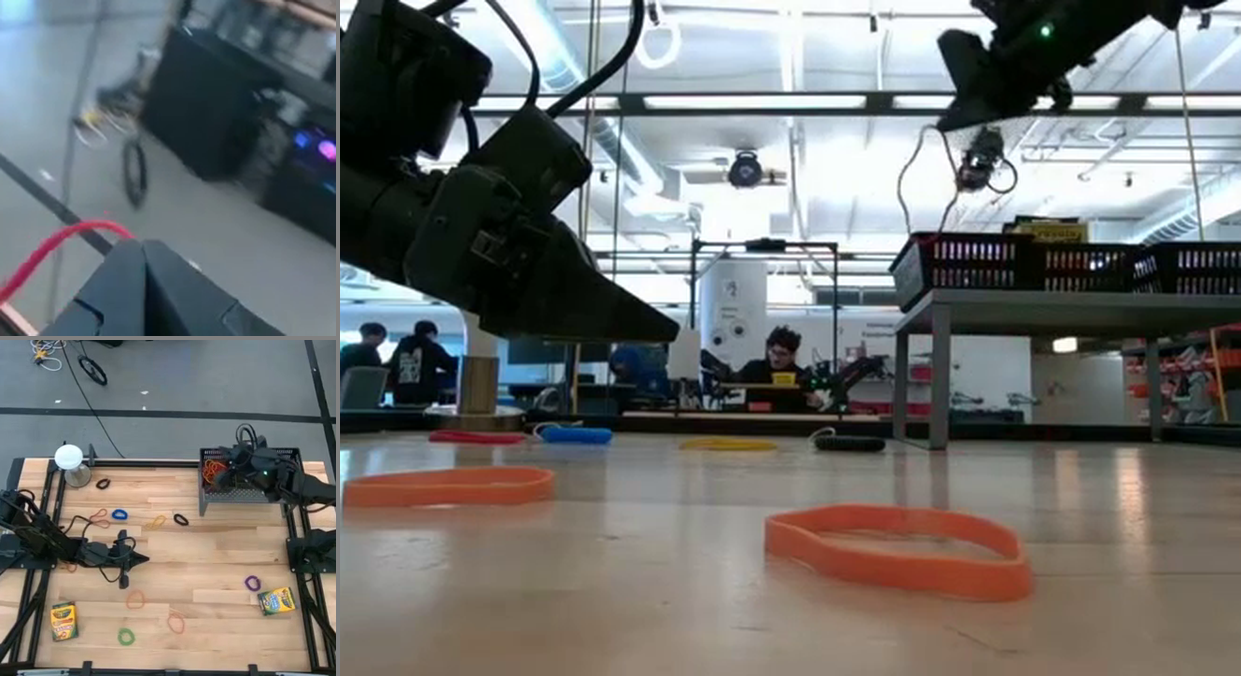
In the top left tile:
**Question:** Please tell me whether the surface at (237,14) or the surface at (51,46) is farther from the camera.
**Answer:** surface at (51,46)

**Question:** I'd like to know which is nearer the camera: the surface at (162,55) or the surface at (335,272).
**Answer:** surface at (335,272)

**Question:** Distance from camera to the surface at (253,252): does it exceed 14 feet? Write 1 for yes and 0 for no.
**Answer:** 0

